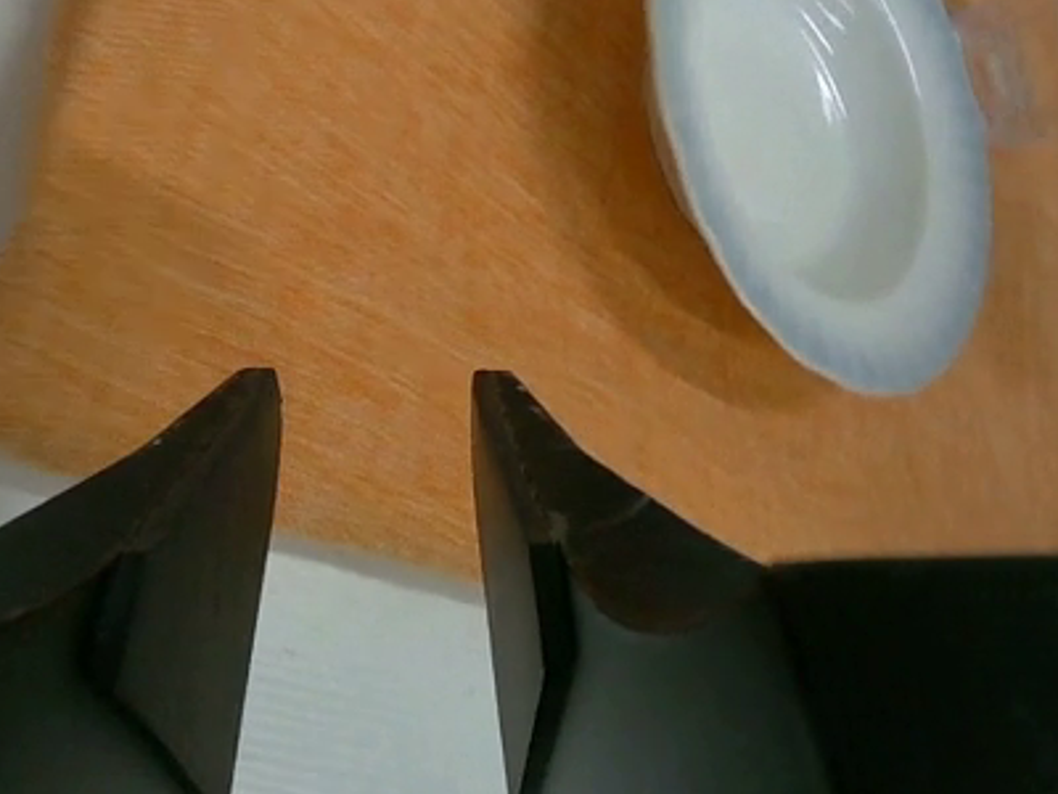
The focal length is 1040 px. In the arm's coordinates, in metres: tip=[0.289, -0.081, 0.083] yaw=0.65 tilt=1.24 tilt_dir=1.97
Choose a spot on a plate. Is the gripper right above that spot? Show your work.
Plate: pixel (815, 107)
Where the gripper would land: (172, 443)
Gap right in the picture ≈ 0.215 m
Gap up in the picture ≈ 0.126 m
Picture right, in the arm's axes = (cos(yaw), sin(yaw)) = (cos(0.65), sin(0.65)) = (0.796, 0.605)
Picture up, in the arm's axes = (-sin(yaw), cos(yaw)) = (-0.605, 0.796)
Move = gap right · picture right + gap up · picture up = 0.215 · (0.796, 0.605) + 0.126 · (-0.605, 0.796) = (0.095, 0.230) m
Target = tip + move = (0.289, -0.081) + (0.095, 0.230) = (0.384, 0.149) m
Distance to move = √(0.095² + 0.230²) = 0.249 m
Lined up (within 0.02 m)? 0.249 ≥ 0.02, so no
